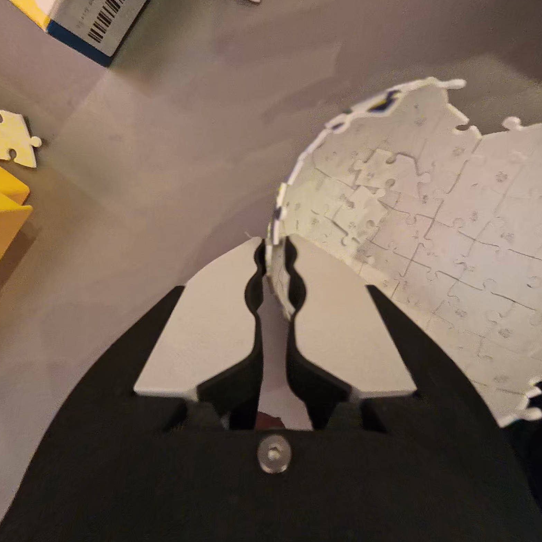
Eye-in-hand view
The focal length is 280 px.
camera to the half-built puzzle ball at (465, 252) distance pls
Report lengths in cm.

The half-built puzzle ball at (465, 252) sits about 13.6 cm away.

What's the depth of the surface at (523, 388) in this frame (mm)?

That's 108 mm.

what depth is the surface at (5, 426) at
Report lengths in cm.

The depth is 24.2 cm.

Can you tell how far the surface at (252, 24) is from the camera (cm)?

The surface at (252, 24) sits about 14.2 cm away.

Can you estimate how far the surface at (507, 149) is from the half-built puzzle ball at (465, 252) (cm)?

Straight line: 4.8 cm.

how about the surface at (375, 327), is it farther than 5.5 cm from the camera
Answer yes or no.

yes

